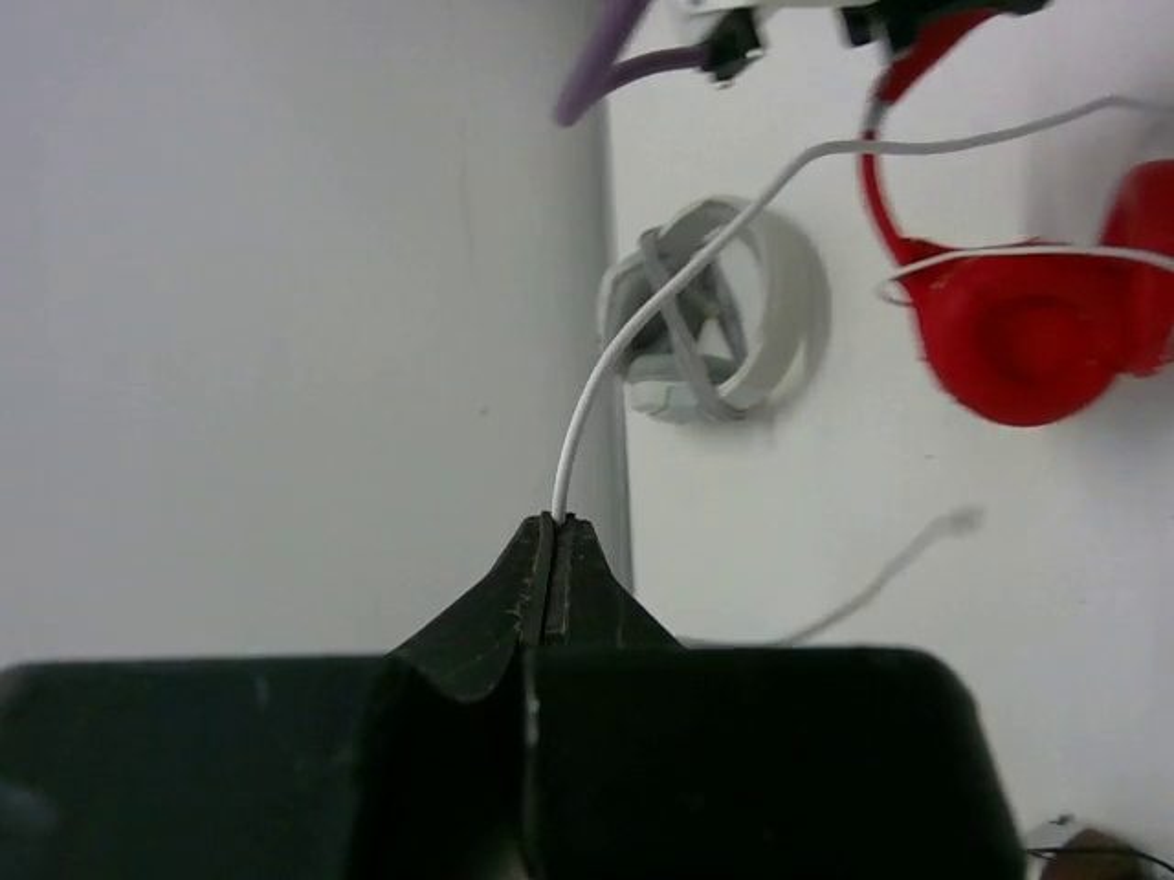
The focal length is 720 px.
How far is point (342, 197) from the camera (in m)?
0.679
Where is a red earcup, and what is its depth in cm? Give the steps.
Pixel: (1020, 330)
Endpoints: (1016, 256), (1019, 425)
Size in pixels = √((1019 - 1016)² + (425 - 256)²) = 169 px
Real size ≈ 7.7 cm
Depth = focal length · real size / size in pixels = 720 · 7.7 / 169 = 32.8 cm
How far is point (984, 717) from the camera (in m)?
0.466
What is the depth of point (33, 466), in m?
0.553
